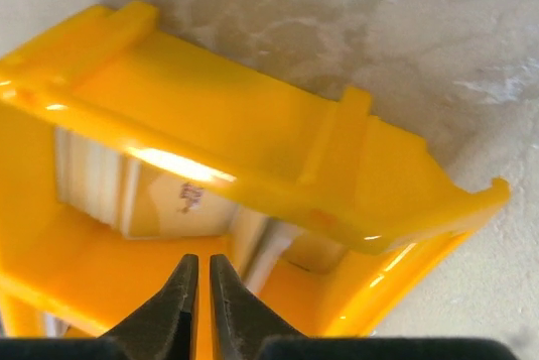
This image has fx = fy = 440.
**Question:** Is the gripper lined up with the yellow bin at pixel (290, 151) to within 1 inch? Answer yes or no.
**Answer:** no

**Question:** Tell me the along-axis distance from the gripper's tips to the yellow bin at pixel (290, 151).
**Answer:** 21 millimeters

